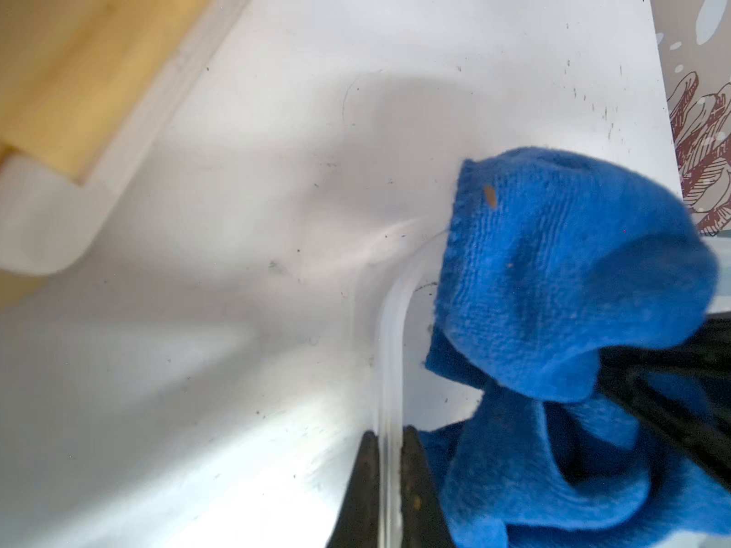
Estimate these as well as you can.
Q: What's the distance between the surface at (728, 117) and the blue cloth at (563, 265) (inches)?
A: The distance is about 23.1 in.
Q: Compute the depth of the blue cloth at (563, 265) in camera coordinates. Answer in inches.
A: Somewhere near 2.9 in.
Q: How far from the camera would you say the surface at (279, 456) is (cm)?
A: Approximately 12.7 cm.
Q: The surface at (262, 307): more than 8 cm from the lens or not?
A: yes
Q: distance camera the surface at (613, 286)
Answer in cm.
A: Roughly 7.0 cm from the viewpoint.
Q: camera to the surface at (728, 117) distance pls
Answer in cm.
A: The surface at (728, 117) sits about 38.9 cm away.
